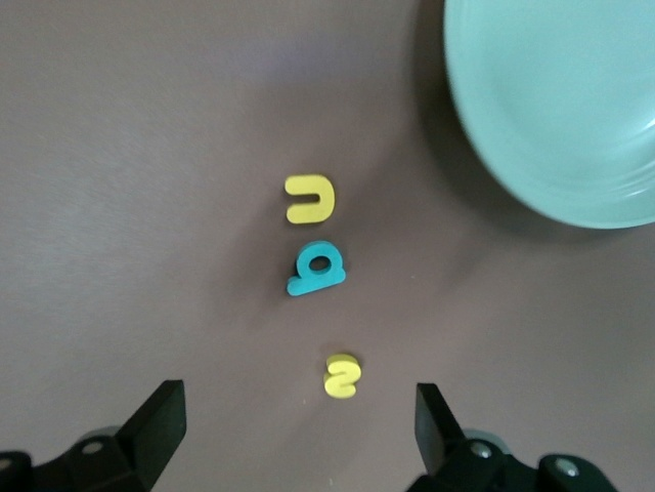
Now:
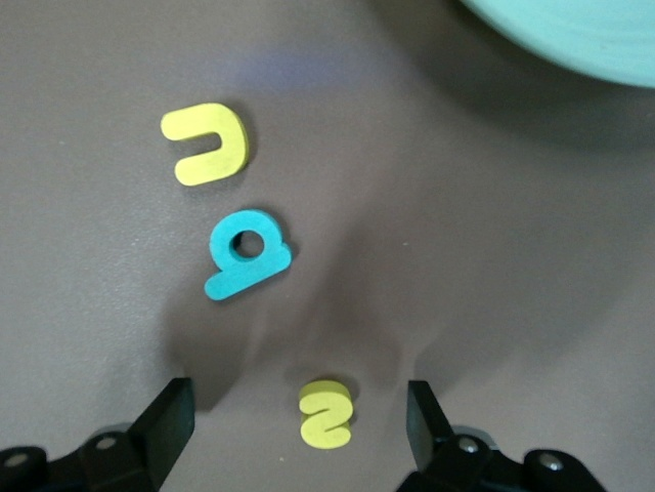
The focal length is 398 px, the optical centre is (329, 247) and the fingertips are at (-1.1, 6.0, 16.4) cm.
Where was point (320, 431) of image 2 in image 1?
[337, 385]
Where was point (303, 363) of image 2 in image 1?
[334, 341]
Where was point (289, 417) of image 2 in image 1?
[317, 374]
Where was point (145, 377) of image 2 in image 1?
[231, 334]
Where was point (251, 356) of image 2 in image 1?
[301, 331]
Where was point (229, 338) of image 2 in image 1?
[292, 319]
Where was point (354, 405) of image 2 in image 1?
[362, 372]
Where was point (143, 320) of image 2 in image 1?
[240, 297]
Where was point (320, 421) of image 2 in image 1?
[339, 380]
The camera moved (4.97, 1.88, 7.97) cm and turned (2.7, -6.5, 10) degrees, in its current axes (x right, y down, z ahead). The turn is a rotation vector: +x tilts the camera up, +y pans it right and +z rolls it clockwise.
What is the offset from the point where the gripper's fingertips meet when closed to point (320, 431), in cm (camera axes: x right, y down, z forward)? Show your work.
Match in image 1: (337, 385)
Lens distortion: small
With the camera's turn undone = (337, 385) rotated by (-2.7, 6.5, -10) degrees = (409, 401)
Disparity in x = 409 − 320 = 89 px
Pixels from centre = 409 − 329 = 80 px
Depth = (focal length × move right − pixels from centre × move ahead) / disparity = (398 × 4.97 − 80 × 7.97) / 89 = (1978.06 − 637.6) / 89 = 1340.46 / 89 = 15.1 cm
Right of the camera = (x − centre x) × depth / focal length = (320 − 329) × 15.1 / 398 = -0.3 cm
Down from the camera = (y − centre y) × depth / focal length = (431 − 247) × 15.1 / 398 = 7.0 cm
Offset = (right, down, depth) − fingertips = (-0.3, 7.0, 15.1) − (-1.1, 6.0, 16.4) = (0.8, 1.0, -1.3) cm
Would the fingertips close on that exact spot? yes
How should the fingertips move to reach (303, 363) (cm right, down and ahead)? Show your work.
Match in image 1: (334, 341)
Lens distortion: small
With the camera's turn undone = (334, 341) rotated by (-2.7, 6.5, -10) degrees = (398, 356)
Disparity in x = 398 − 303 = 95 px
Pixels from centre = 398 − 329 = 69 px
Depth = (focal length × move right − pixels from centre × move ahead) / disparity = (398 × 4.97 − 69 × 7.97) / 95 = (1978.06 − 549.93) / 95 = 1428.13 / 95 = 15.0 cm
Right of the camera = (x − centre x) × depth / focal length = (303 − 329) × 15.0 / 398 = -1.0 cm
Down from the camera = (y − centre y) × depth / focal length = (363 − 247) × 15.0 / 398 = 4.4 cm
Offset = (right, down, depth) − fingertips = (-1.0, 4.4, 15.0) − (-1.1, 6.0, 16.4) = (0.1, -1.6, -1.4) cm
Would the fingertips close on that exact spot? maybe
